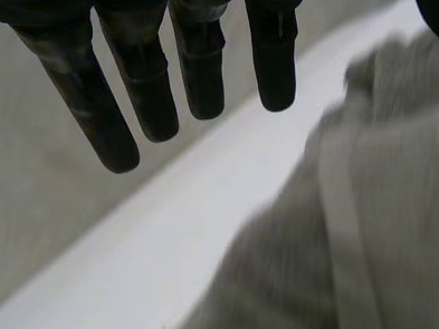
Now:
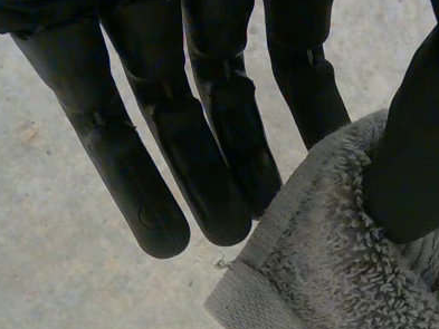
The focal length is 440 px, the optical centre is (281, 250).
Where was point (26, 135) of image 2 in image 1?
out of view
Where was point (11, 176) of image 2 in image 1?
out of view
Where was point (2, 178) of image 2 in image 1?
out of view
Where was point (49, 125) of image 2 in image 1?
out of view
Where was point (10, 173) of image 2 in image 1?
out of view
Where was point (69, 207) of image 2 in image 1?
out of view
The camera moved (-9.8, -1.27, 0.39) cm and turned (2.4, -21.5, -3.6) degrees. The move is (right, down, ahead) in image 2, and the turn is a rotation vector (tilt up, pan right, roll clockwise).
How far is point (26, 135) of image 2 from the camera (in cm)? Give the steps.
Match in image 1: out of view, so can't triangulate
Depth ≈ 60.3 cm
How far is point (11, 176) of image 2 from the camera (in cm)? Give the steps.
Match in image 1: out of view, so can't triangulate
Depth ≈ 60.3 cm
